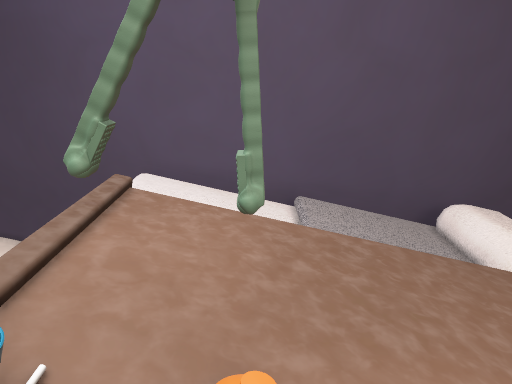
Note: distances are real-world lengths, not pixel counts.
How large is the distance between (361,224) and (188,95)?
3.262ft

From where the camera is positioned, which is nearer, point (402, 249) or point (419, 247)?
point (402, 249)

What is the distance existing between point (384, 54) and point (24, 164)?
1.824 m

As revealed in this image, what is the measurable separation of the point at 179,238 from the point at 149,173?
132.4 cm

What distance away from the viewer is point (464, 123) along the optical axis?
1.957 m

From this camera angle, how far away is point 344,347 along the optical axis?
55.7 cm

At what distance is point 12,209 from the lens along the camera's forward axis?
2.066m

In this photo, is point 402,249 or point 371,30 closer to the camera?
point 402,249

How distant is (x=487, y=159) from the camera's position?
2009mm

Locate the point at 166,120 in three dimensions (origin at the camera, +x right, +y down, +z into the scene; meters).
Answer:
(-0.433, -0.346, 1.944)

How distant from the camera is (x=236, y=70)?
6.170ft

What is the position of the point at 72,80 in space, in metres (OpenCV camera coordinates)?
(-0.862, -0.524, 1.888)

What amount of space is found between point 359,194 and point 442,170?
0.428 metres

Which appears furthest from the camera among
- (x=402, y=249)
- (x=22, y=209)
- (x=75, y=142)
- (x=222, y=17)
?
(x=22, y=209)

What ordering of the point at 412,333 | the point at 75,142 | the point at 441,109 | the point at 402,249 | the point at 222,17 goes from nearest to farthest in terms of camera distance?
1. the point at 75,142
2. the point at 412,333
3. the point at 402,249
4. the point at 222,17
5. the point at 441,109

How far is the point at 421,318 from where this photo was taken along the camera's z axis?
2.260 ft

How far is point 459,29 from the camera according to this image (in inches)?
72.31

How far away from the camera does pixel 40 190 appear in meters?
2.038

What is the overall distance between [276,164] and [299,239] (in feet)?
3.702

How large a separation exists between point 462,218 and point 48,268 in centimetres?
162.7

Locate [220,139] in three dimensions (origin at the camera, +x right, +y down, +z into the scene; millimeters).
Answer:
(-174, -258, 1971)

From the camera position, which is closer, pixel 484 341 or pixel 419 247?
pixel 484 341

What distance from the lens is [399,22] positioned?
5.993ft
